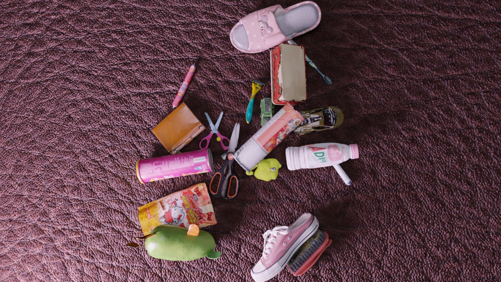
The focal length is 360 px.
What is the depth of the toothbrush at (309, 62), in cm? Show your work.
Edge pixels: (289, 40), (331, 84)
Real size across the view ≈ 18.2 cm
Size in pixels = √((331 − 289)² + (84 − 40)²) = 61 px
Depth = focal length × real size / size in pixels = 360 × 18.2 / 61 = 107.4 cm
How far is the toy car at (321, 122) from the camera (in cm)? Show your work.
Edge pixels: (294, 130), (343, 121)
Real size across the view ≈ 14.5 cm
Size in pixels = √((343 − 294)² + (130 − 121)²) = 50 px
Depth = focal length × real size / size in pixels = 360 × 14.5 / 50 = 104.4 cm
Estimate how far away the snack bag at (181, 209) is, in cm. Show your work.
Edge pixels: (140, 223), (211, 202)
Real size across the view ≈ 21.5 cm
Size in pixels = √((211 − 140)² + (223 − 202)²) = 74 px
Depth = focal length × real size / size in pixels = 360 × 21.5 / 74 = 104.6 cm
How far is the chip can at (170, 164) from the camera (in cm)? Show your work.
Edge pixels: (136, 171), (212, 158)
Real size across the view ≈ 22.4 cm
Size in pixels = √((212 − 136)² + (171 − 158)²) = 77 px
Depth = focal length × real size / size in pixels = 360 × 22.4 / 77 = 104.7 cm
